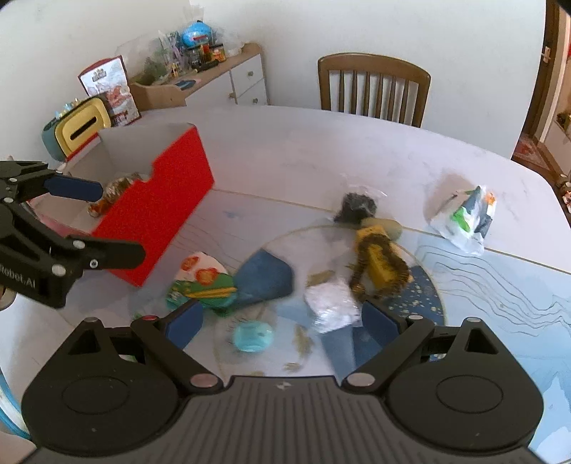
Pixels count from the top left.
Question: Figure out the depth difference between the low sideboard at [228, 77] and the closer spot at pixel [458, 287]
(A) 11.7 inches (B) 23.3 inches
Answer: B

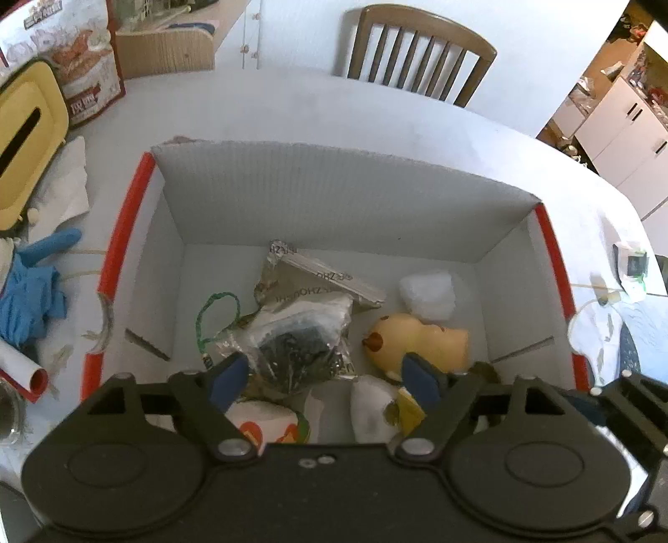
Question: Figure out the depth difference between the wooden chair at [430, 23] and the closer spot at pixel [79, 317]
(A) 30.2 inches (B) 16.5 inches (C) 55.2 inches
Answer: B

